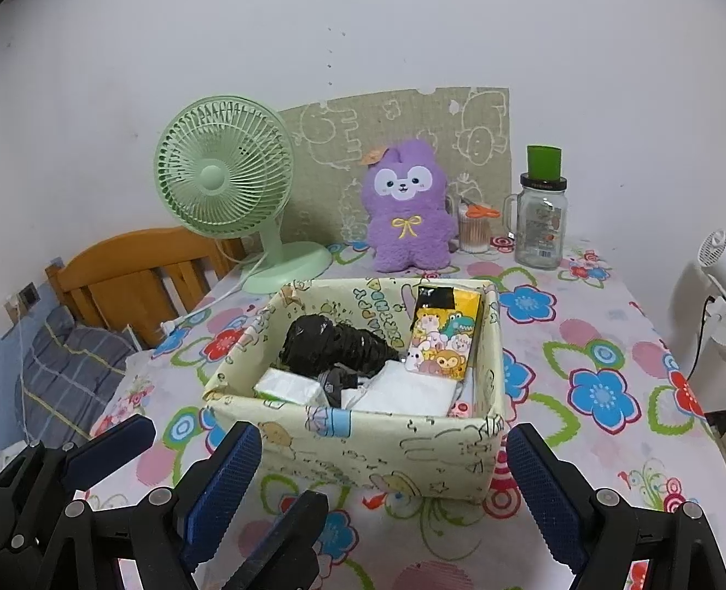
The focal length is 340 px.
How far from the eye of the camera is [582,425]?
0.233 metres

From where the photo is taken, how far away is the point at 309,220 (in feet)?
2.202

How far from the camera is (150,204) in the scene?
70.2cm

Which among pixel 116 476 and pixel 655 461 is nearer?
pixel 655 461

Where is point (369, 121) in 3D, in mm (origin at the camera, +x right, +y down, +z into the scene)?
(8, -313, 548)

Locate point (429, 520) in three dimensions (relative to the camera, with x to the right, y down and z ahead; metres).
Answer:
(0.046, 0.159, 0.197)

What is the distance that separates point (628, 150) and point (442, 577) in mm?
707

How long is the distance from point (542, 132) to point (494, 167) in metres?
0.116

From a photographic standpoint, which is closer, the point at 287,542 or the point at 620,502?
the point at 620,502

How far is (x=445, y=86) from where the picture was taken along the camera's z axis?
48.8 centimetres

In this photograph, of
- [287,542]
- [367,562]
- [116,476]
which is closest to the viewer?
[287,542]

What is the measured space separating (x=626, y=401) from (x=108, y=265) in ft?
3.858

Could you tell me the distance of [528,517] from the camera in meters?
0.180

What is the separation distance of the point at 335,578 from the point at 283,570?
0.506ft

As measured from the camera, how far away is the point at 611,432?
21.8cm

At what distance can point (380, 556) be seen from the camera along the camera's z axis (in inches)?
7.03

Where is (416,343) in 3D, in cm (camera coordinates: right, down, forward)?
(4.3, 4.0, 27.2)

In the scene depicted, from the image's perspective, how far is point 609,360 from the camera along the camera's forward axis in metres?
0.288

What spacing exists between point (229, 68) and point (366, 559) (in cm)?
76.8

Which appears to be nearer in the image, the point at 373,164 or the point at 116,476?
the point at 116,476

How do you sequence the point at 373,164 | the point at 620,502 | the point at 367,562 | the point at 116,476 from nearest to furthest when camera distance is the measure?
the point at 620,502 < the point at 367,562 < the point at 116,476 < the point at 373,164

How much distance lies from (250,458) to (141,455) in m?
0.300

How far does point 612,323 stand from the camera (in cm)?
33.9
